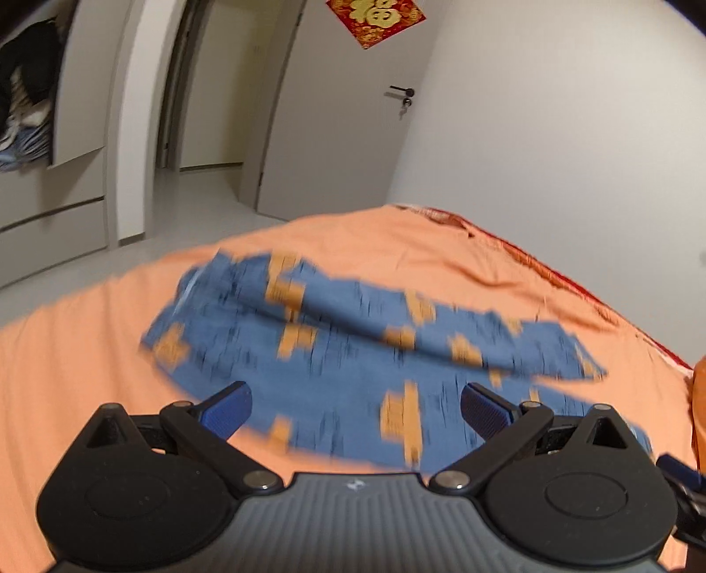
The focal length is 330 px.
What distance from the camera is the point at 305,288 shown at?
374 millimetres

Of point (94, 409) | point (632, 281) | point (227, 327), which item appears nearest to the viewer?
point (94, 409)

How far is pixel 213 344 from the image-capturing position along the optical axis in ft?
1.00

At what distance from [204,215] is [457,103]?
1733 mm

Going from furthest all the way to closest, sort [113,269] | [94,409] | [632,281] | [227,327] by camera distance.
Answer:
[632,281]
[113,269]
[227,327]
[94,409]

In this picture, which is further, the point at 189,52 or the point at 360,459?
the point at 189,52

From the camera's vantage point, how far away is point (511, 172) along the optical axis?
1616 mm

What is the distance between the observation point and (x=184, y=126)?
2481 millimetres

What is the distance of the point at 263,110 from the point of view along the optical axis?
6.071ft

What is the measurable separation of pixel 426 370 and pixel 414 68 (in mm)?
1931

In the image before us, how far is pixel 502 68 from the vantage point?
1.39 meters

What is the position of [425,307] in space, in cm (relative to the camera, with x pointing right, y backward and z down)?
(9.9, -48.9, 0.2)

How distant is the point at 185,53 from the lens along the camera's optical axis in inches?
82.89

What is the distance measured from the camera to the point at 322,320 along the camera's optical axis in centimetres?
38.1

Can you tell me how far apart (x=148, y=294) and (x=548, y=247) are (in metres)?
1.89

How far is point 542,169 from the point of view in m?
1.51

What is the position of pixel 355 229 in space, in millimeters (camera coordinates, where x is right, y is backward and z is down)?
(-7, -649, -154)

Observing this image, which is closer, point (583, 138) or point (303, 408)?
point (303, 408)

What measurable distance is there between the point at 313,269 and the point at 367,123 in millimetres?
1694

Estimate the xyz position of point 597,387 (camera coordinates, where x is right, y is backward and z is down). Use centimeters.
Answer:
(40.8, -44.2, 13.9)

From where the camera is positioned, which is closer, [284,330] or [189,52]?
[284,330]

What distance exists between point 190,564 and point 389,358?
13.68 inches

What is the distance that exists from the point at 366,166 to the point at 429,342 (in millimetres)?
1777
